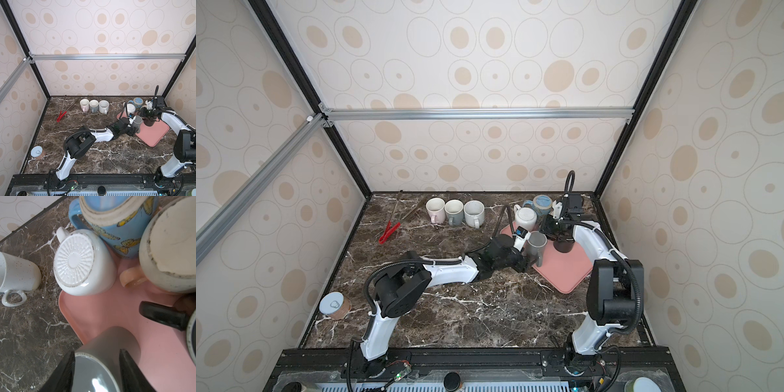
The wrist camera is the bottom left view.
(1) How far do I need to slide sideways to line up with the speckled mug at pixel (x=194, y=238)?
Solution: 8.3 centimeters to the right
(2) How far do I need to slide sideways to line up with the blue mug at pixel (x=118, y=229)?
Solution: 2.5 centimeters to the right
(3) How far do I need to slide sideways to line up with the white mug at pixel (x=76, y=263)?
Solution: 2.8 centimeters to the left
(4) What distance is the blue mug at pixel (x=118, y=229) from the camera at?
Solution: 11.8 centimeters
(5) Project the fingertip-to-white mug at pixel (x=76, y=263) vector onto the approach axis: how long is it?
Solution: 9.6 centimeters
